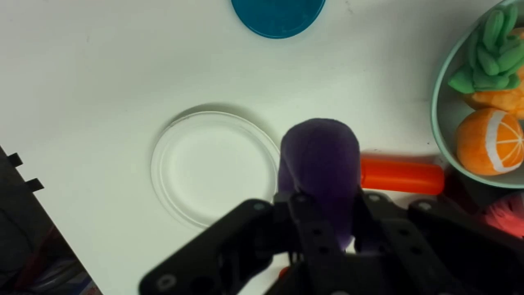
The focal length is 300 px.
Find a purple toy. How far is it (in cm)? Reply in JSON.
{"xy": [319, 171], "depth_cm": 13.5}
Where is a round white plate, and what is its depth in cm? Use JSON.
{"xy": [217, 155], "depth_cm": 38.6}
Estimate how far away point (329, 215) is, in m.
0.133
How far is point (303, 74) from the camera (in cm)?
34.0
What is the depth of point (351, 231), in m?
0.140
